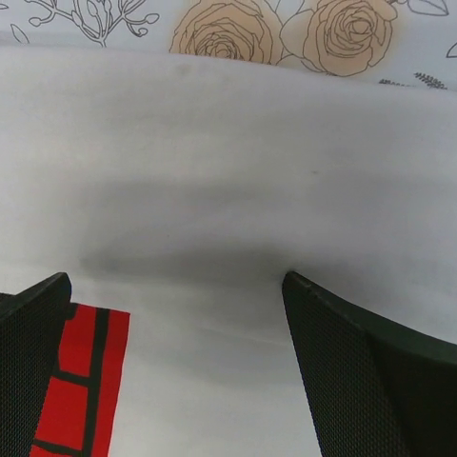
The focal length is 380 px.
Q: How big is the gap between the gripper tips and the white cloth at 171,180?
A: roughly 0.040m
